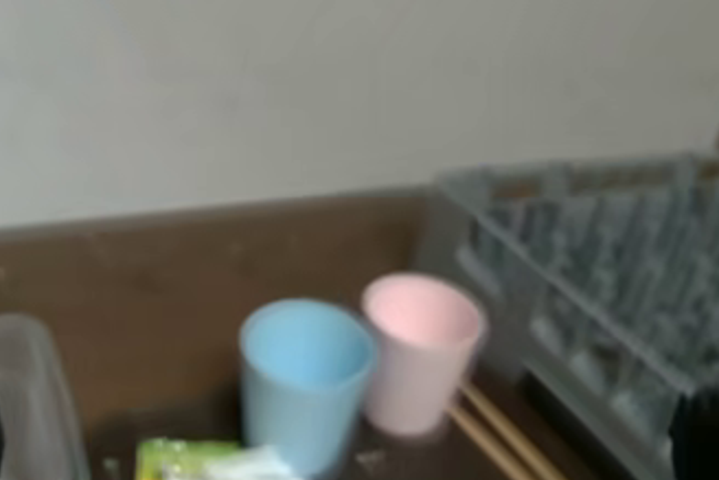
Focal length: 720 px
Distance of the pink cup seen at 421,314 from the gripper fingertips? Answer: About 39.3 cm straight-line.
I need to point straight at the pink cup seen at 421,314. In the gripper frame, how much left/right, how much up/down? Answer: Shift 5.3 cm to the right and 22.5 cm down.
